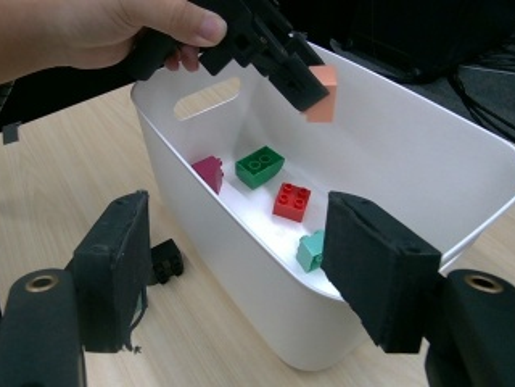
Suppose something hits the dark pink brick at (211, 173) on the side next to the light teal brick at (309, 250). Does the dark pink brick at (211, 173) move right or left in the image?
left
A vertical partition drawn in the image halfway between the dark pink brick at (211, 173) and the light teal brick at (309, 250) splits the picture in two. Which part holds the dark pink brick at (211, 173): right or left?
left
